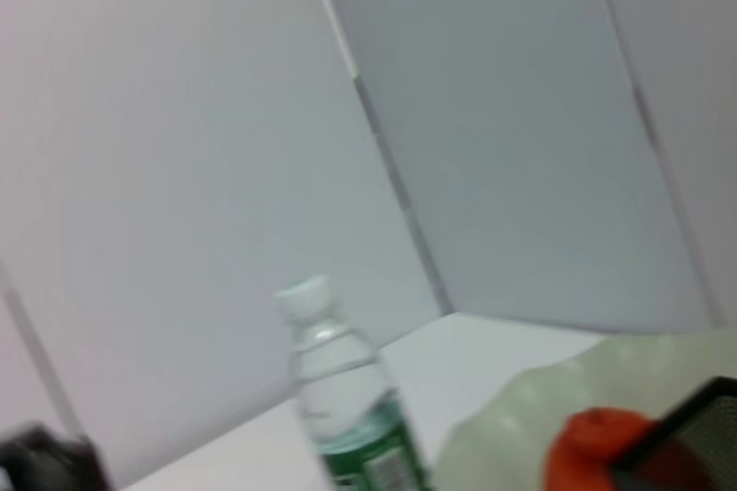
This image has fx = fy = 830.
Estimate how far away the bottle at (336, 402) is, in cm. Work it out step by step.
Actual size ~ 5.6 cm
Edge pixels: (301, 416), (391, 383)
Size in the image = sqrt((391 - 301)**2 + (416 - 383)**2) = 96 px
Depth = focal length * actual size / size in the image = 830 * 5.6 / 96 = 48.4 cm
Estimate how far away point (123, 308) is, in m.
0.832
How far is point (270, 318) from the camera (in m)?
0.899
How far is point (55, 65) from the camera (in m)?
0.809
